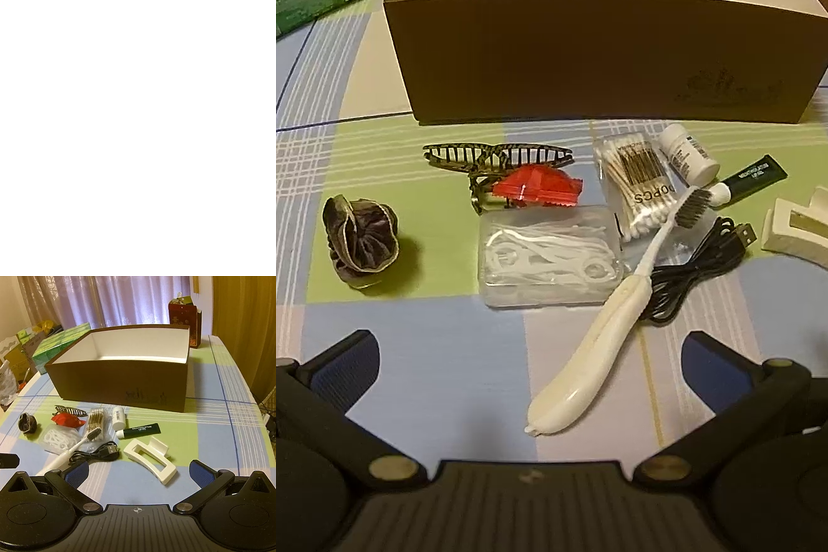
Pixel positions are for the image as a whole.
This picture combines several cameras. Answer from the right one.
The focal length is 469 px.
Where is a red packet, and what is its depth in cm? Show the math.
Location: (539, 187)
Edge pixels: (536, 205), (537, 164)
Size in the image = sqrt((537 - 536)^2 + (205 - 164)^2) = 41 px
Actual size ≈ 2.5 cm
Depth = focal length * actual size / size in the image = 469 * 2.5 / 41 = 28.6 cm
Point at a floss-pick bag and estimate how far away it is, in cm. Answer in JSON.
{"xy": [552, 261], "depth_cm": 27.4}
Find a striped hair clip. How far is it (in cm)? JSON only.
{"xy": [495, 155], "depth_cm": 33.0}
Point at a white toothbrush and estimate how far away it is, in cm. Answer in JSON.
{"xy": [604, 324], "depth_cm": 24.6}
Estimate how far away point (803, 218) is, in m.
0.278
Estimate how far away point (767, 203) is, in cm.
30.2
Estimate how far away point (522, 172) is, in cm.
29.0
